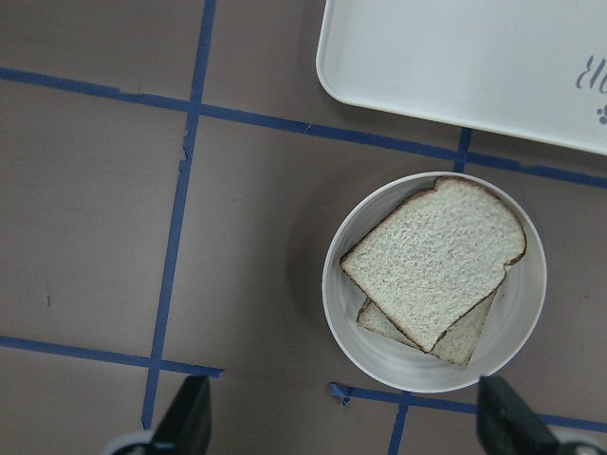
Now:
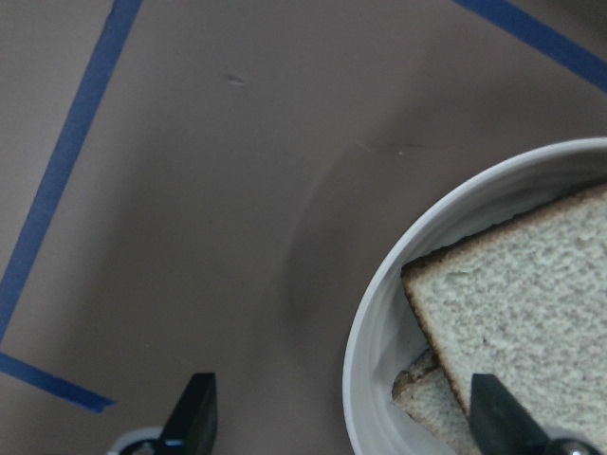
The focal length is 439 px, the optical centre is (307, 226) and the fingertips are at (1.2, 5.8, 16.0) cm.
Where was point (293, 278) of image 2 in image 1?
[290, 280]
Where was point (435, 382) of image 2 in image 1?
[373, 308]
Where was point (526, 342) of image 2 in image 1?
[400, 275]
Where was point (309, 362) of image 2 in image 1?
[312, 319]
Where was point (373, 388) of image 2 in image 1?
[347, 322]
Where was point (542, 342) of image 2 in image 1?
[407, 272]
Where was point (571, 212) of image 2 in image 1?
[398, 213]
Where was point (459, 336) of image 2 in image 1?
[371, 282]
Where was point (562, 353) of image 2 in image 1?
[417, 274]
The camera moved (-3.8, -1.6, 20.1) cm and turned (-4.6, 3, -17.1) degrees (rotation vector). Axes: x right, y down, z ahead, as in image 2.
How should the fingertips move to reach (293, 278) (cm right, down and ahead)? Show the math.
Match in image 1: (290, 280)
Lens distortion: small
Corrected for the turn = (290, 280) rotated by (4.6, -3, 17.1) degrees = (257, 234)
Disparity in y = 234 - 278 = -44 px
Pixels from centre = 234 - 226 = 8 px
Depth = (focal length * move down - pixels from centre * move ahead) / disparity = (439 * (-1.6) - 8 * 20.1) / (-44) = (-702.4 - 160.8) / (-44) = -863.2 / (-44) = 19.6 cm
Right of the camera = (x - centre x) * depth / focal length = (293 - 307) * 19.6 / 439 = -0.6 cm
Down from the camera = (y - centre y) * depth / focal length = (278 - 226) * 19.6 / 439 = 2.3 cm
Offset = (right, down, depth) - fingertips = (-0.6, 2.3, 19.6) - (1.2, 5.8, 16.0) = (-1.8, -3.5, 3.6) cm
Between the fingers? no
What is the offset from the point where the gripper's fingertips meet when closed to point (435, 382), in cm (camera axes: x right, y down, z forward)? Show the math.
Match in image 1: (373, 308)
Lens distortion: small
Corrected for the turn = (373, 308) rotated by (4.6, -3, 17.1) degrees = (328, 284)
Disparity in x = 328 - 435 = -107 px
Pixels from centre = 328 - 307 = 21 px
Depth = (focal length * move right - pixels from centre * move ahead) / disparity = (439 * (-3.8) - 21 * 20.1) / (-107) = (-1668.2 - 422.1) / (-107) = -2090.3 / (-107) = 19.5 cm
Right of the camera = (x - centre x) * depth / focal length = (435 - 307) * 19.5 / 439 = 5.7 cm
Down from the camera = (y - centre y) * depth / focal length = (382 - 226) * 19.5 / 439 = 6.9 cm
Offset = (right, down, depth) - fingertips = (5.7, 6.9, 19.5) - (1.2, 5.8, 16.0) = (4.5, 1.1, 3.5) cm
Between the fingers? no
